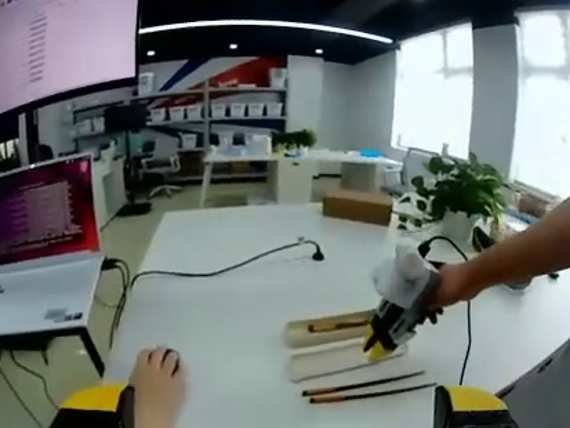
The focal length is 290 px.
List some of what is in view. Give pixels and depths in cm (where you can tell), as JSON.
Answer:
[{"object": "case", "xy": [326, 327], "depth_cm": 55.2}, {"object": "potted plant", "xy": [465, 192], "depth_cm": 99.6}, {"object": "laptop", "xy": [36, 217]}]

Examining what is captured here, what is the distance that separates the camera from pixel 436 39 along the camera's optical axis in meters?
3.198

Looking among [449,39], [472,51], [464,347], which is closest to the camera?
[464,347]

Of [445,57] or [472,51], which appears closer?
[472,51]

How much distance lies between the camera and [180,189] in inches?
195.81

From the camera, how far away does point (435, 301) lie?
0.350m

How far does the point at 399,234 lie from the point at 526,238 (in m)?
0.837

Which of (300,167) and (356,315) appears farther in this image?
(300,167)

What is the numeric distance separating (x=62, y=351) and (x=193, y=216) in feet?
4.650

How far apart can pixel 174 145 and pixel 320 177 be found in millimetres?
2912

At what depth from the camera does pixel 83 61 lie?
41.8 centimetres

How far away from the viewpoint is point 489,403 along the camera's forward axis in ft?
0.221

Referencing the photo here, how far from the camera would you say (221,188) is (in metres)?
4.964

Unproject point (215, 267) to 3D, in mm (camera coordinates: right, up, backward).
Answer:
(-197, -148, -806)

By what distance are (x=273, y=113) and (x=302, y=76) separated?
3.584 ft

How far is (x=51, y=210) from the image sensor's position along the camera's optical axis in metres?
0.527

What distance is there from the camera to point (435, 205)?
1083mm

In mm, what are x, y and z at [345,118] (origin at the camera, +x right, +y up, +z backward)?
(1327, 2180, -6227)
